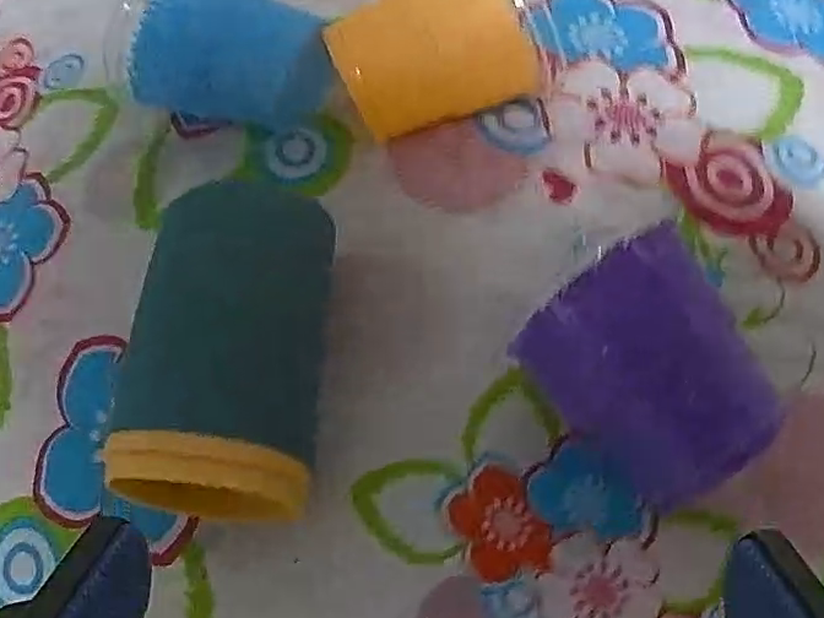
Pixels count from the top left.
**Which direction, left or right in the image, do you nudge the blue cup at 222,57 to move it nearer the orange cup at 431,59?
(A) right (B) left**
A

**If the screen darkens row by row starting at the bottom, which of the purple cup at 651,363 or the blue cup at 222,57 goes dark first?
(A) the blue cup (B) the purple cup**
B

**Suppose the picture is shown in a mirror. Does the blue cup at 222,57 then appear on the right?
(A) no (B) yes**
B

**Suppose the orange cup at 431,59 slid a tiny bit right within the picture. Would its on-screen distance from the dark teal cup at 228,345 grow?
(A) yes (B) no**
A

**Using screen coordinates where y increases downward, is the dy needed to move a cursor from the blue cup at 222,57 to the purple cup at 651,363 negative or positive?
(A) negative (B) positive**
B

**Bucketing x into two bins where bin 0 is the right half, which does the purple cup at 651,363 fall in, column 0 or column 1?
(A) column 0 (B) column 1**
A

